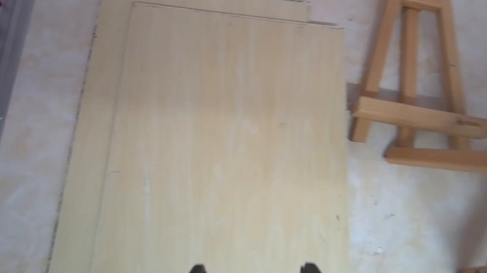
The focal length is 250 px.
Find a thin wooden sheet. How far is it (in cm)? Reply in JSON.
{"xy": [224, 190], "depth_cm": 31.9}
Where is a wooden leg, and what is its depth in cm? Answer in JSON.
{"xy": [390, 10], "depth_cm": 37.9}
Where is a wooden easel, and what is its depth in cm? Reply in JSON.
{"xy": [400, 113], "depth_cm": 32.9}
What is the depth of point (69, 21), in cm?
35.1
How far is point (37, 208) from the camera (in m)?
0.300
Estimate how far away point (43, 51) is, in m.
0.339
